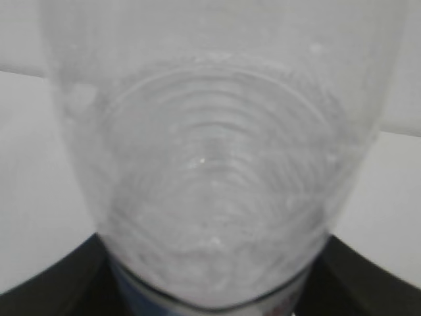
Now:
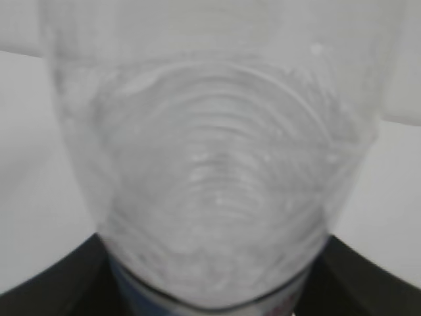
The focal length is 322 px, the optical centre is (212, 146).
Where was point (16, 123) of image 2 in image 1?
out of view
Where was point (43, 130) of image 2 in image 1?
[3, 146]
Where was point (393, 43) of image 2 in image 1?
[347, 54]
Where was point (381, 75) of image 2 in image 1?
[338, 84]
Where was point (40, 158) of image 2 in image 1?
out of view
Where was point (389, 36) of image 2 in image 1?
[344, 47]
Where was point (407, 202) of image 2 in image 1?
[366, 204]
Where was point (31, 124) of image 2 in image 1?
out of view
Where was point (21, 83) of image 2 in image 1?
out of view
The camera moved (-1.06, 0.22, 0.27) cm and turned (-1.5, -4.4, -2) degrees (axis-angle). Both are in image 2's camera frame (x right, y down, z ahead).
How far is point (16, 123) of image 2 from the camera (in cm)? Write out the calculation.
In image 1: out of view, so can't triangulate
Depth by eye ≈ 44.7 cm
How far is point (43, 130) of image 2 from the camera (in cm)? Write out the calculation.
In image 1: (3, 146)
Lens distortion: small
With the camera's turn undone = (3, 146) rotated by (1.5, 4.4, 2) degrees = (37, 131)
Shift in x = 37 - 43 = -6 px, too small to triangulate
Depth by eye ≈ 43.3 cm
